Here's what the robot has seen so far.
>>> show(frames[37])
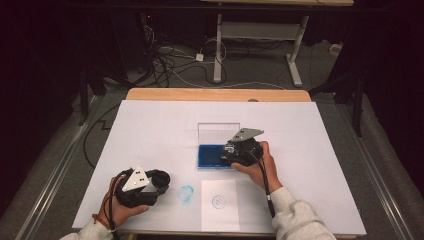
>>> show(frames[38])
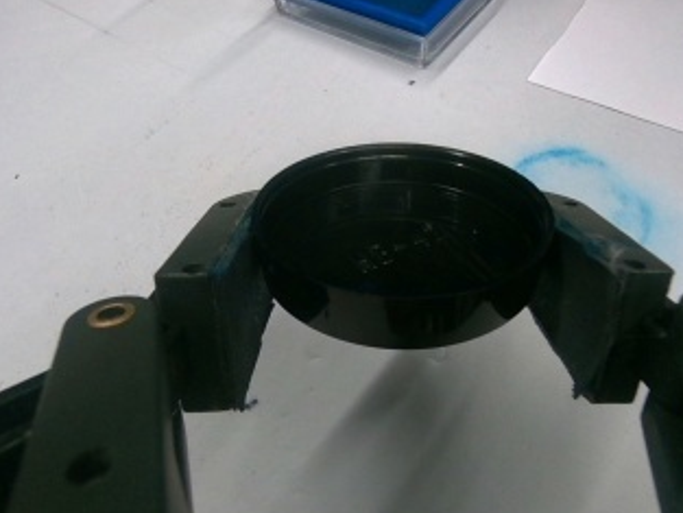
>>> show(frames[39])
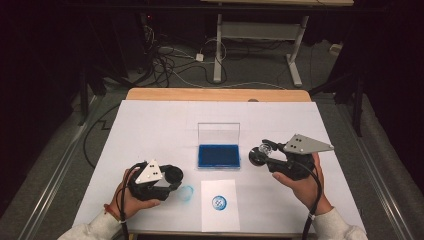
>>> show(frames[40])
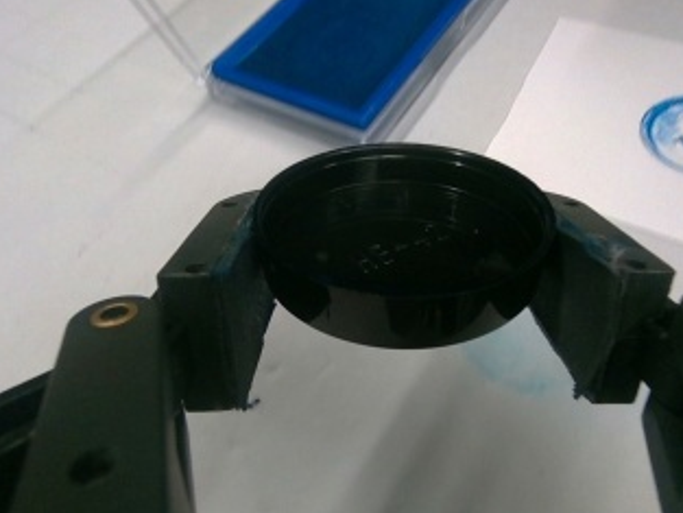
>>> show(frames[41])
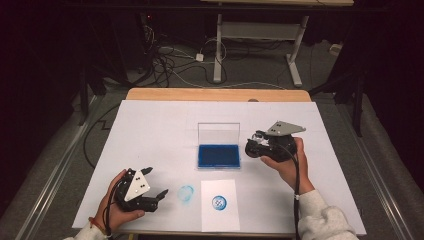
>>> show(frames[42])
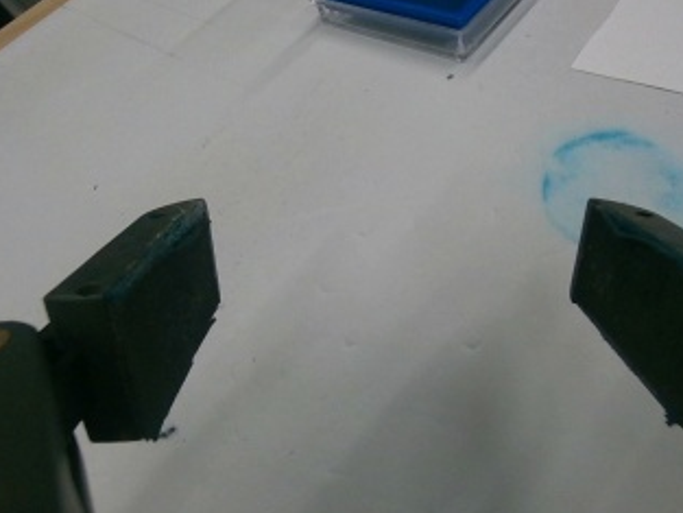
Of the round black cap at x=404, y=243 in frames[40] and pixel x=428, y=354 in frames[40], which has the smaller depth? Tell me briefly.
Closer: the round black cap at x=404, y=243 in frames[40]
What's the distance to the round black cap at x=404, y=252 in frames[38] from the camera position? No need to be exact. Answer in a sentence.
It's roughly 105 mm from the lens.
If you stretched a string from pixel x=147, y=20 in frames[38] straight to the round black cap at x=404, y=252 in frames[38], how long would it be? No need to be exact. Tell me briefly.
220 mm or so.
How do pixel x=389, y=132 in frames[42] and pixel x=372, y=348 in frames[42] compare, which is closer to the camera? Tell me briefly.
pixel x=372, y=348 in frames[42]
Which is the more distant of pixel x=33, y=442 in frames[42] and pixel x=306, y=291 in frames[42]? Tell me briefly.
Farther: pixel x=306, y=291 in frames[42]
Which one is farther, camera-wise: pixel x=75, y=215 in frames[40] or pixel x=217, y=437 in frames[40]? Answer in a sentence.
Pixel x=75, y=215 in frames[40] lies farther out.
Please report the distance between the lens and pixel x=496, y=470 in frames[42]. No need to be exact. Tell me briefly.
Close to 115 mm.
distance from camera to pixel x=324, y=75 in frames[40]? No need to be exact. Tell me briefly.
Roughly 202 mm.
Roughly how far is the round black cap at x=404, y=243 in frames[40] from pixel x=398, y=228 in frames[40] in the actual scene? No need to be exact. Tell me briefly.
Around 4 mm, point to point.
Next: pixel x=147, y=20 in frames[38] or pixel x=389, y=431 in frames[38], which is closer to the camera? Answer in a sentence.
Pixel x=389, y=431 in frames[38] is closest.
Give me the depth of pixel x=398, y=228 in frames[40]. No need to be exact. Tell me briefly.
Roughly 96 mm.
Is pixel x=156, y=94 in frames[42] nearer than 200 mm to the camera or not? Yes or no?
no
